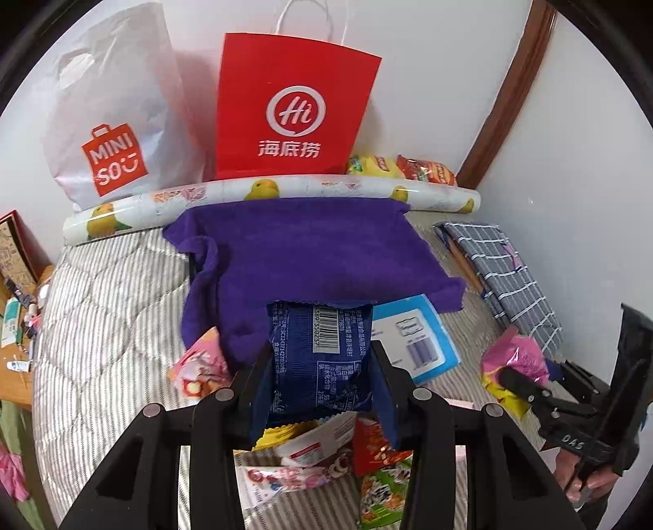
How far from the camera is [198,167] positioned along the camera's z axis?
1.087 ft

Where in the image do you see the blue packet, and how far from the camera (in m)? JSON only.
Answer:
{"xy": [320, 355], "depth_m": 0.104}

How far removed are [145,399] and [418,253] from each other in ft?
1.31

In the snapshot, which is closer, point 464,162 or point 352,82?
point 352,82

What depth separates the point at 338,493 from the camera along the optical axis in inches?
6.68

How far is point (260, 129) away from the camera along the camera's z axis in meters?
0.31

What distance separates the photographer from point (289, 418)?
0.311 ft

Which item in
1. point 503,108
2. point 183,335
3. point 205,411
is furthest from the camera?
point 503,108

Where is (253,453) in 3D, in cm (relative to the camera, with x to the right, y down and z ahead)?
(-6.1, 15.1, 17.9)

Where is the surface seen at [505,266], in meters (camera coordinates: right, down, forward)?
(0.383, -0.034, 0.421)

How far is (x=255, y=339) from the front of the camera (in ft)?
0.70

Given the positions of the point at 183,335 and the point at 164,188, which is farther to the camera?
the point at 164,188

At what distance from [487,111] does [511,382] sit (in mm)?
727

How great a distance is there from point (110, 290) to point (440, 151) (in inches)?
30.80

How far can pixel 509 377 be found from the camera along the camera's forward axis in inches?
6.16

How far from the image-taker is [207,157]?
35.2cm

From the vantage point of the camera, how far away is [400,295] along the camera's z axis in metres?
0.33
